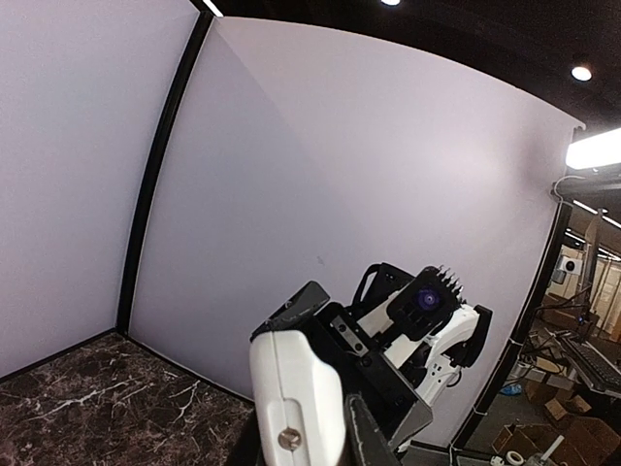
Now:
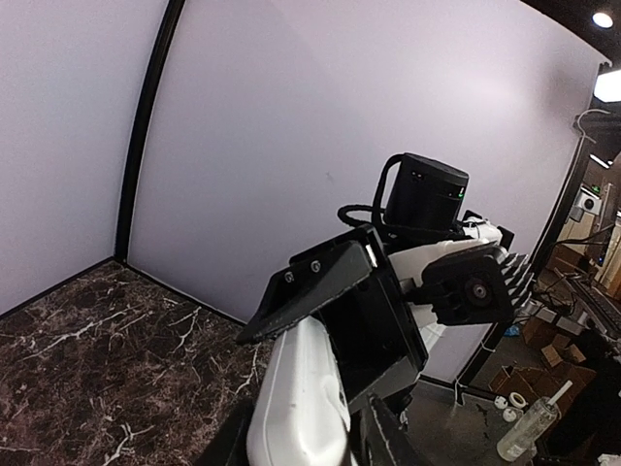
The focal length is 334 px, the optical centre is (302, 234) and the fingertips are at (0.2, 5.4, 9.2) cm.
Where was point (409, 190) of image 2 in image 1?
[383, 289]
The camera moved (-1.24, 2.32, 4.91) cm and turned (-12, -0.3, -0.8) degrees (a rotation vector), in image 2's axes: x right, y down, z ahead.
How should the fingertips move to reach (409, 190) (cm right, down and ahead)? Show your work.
In image 1: (383, 289)
Lens distortion: too large to triangulate
Depth ≈ 23.8 cm
Right of the camera ≈ 8.0 cm
Down from the camera ≈ -3.3 cm
From the fingertips = (right, down, depth) - fingertips = (8.0, -3.3, 23.8) - (0.2, 5.4, 9.2) = (7.8, -8.7, 14.6) cm
Between the fingers? no
